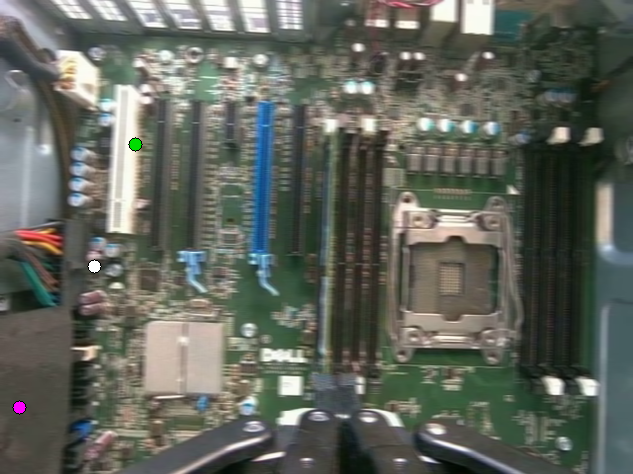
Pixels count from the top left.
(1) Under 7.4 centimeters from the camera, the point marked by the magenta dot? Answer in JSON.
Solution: {"estimate": false}
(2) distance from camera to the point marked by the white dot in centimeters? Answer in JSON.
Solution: {"estimate_cm": 23.4}
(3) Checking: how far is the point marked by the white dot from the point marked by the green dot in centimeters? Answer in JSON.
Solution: {"estimate_cm": 7.8}
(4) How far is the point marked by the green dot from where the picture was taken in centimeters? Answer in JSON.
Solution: {"estimate_cm": 23.4}
